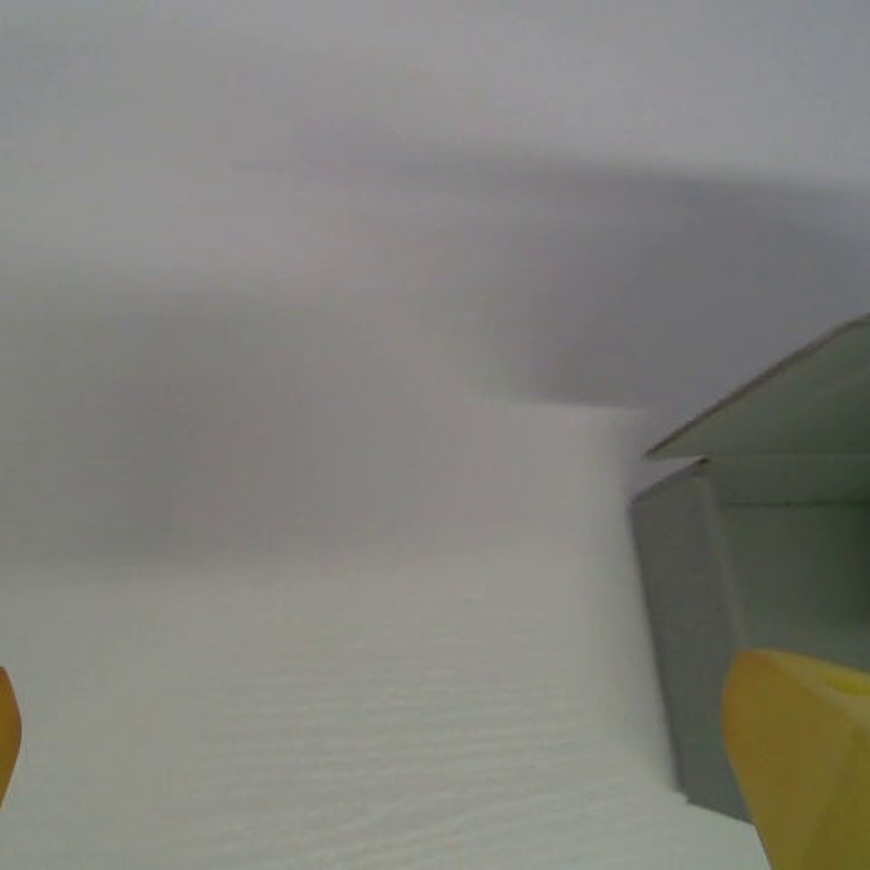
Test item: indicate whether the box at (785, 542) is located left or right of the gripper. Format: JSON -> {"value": "right"}
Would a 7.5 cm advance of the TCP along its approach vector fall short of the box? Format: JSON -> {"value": true}
